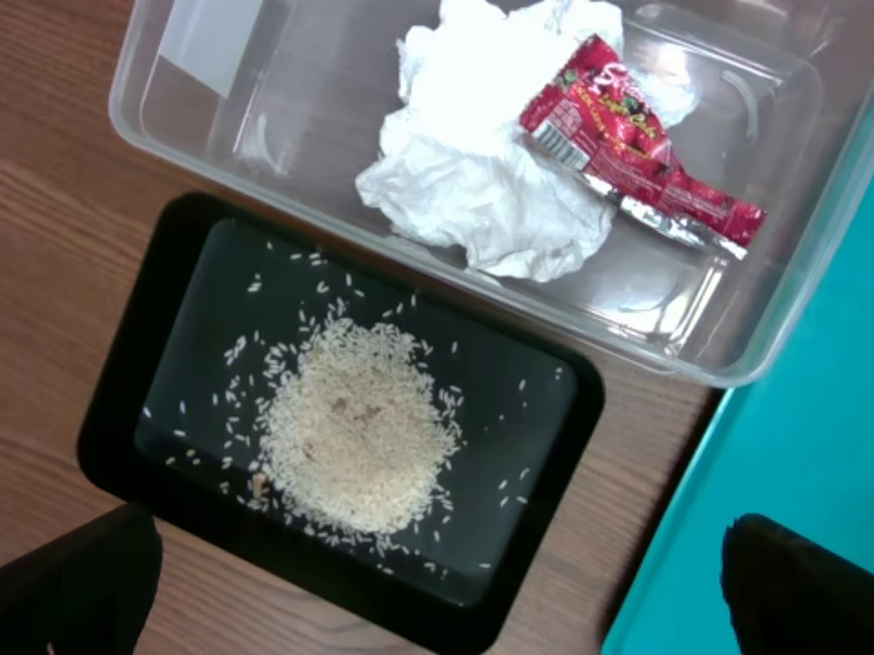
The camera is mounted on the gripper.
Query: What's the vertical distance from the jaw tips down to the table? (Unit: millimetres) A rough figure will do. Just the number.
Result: 267
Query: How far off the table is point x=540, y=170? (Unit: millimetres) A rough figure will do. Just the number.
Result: 27
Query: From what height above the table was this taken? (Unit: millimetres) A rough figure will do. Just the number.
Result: 360
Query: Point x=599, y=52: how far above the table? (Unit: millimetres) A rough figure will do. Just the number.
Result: 40
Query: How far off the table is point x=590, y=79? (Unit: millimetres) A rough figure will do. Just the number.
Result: 37
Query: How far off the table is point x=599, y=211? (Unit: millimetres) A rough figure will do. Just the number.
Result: 19
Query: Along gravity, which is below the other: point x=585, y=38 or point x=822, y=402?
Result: point x=822, y=402
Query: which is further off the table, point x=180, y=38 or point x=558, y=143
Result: point x=180, y=38
